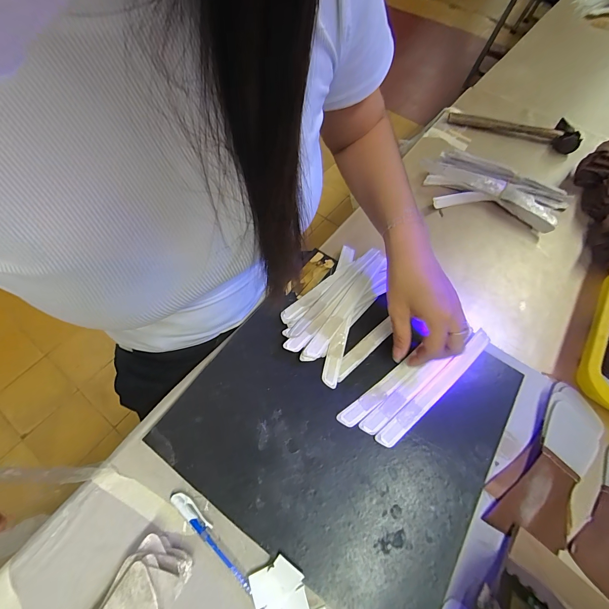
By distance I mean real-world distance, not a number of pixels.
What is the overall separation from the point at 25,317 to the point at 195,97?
4.674ft

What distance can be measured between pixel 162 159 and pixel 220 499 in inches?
11.42

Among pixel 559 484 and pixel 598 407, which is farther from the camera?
pixel 598 407

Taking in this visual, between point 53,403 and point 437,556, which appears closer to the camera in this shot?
point 437,556

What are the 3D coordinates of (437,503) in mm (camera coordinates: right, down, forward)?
(129, 193, 291)

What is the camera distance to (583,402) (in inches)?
13.90

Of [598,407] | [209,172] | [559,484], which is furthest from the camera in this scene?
[598,407]

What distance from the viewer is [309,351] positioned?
0.34 m

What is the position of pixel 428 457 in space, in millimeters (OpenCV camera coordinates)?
(127, 156, 307)

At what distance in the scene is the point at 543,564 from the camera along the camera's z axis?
289 mm

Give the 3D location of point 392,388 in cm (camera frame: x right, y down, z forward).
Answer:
(9.9, 9.4, 33.6)

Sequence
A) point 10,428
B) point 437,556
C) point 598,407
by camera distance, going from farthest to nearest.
point 10,428 > point 598,407 > point 437,556

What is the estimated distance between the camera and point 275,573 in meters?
0.27

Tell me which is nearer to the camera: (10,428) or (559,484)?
(559,484)

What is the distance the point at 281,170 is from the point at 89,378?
118.1 centimetres

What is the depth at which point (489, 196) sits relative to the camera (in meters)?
0.50

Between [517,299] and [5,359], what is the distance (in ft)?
5.04

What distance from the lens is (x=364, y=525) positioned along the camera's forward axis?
0.28 metres

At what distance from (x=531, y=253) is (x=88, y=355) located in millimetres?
1316

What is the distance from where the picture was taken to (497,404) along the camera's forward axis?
13.34 inches

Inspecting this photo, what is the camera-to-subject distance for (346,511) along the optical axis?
286 millimetres

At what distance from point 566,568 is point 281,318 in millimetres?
369

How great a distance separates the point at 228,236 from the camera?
0.712 feet
